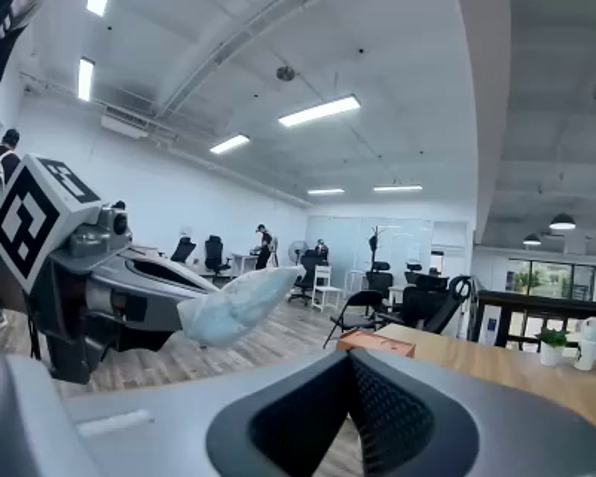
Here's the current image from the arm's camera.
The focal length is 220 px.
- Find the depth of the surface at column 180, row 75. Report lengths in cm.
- 301.4cm.
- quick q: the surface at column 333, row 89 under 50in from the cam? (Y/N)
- N.
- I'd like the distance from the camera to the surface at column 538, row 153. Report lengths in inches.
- 101.8in.
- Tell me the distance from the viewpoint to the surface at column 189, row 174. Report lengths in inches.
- 212.3in.
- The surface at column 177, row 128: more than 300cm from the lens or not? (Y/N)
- Y.
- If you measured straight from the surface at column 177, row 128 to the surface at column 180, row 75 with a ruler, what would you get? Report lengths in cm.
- 160.5cm.
